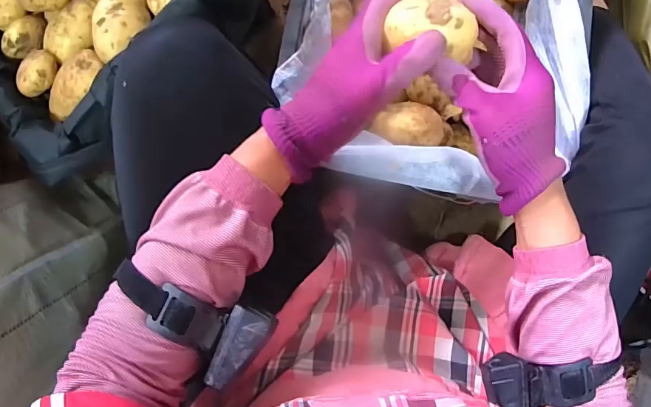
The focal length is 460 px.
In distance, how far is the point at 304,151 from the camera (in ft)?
1.008

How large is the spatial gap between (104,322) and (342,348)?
0.210 m

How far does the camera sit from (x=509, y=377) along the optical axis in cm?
30.5

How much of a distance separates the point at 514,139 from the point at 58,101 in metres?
0.493

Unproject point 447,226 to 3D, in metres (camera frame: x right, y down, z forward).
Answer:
(0.198, 0.038, 0.723)

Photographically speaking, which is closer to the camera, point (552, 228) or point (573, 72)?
point (552, 228)

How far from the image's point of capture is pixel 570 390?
0.941 feet

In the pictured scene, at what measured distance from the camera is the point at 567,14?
17.04 inches

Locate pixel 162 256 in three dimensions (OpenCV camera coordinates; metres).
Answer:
(-0.114, 0.037, 0.302)

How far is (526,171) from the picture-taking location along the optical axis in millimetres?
288

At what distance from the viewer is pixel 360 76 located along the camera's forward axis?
289mm

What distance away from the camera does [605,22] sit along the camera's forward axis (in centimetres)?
47.9

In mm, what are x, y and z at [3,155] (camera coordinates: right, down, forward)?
(-599, -82, 682)

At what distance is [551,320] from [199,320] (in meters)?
0.259

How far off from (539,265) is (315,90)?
0.205 m

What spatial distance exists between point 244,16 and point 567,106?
0.361 metres

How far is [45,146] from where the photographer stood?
1.441 ft

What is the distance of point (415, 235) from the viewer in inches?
28.73

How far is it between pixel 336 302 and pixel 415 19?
10.22 inches
